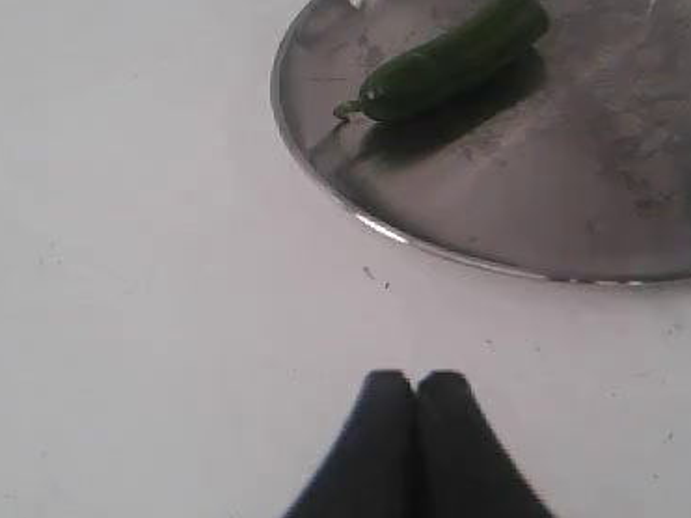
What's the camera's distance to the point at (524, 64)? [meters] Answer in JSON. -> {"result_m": 0.40}
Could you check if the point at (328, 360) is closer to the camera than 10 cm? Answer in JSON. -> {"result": false}
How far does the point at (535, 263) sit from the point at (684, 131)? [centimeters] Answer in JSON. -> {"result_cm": 10}
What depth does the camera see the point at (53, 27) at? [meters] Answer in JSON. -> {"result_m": 0.47}
